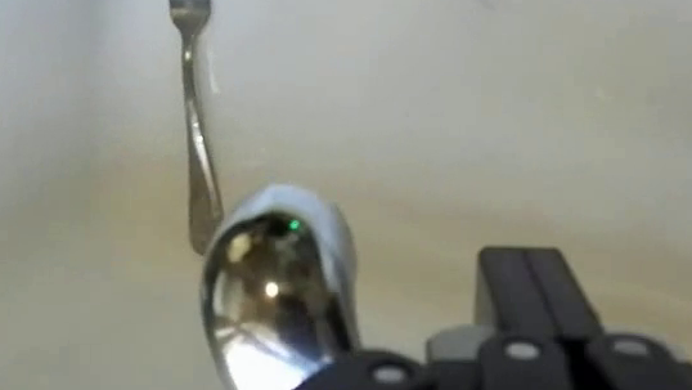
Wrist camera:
From the camera, how far is the faucet nozzle at (274, 294)?
0.164 meters.
Which sits further from the lens, point (246, 335) or point (656, 202)?
Point (656, 202).
Any idea how far point (225, 19) is from point (256, 249)?
0.426 meters.
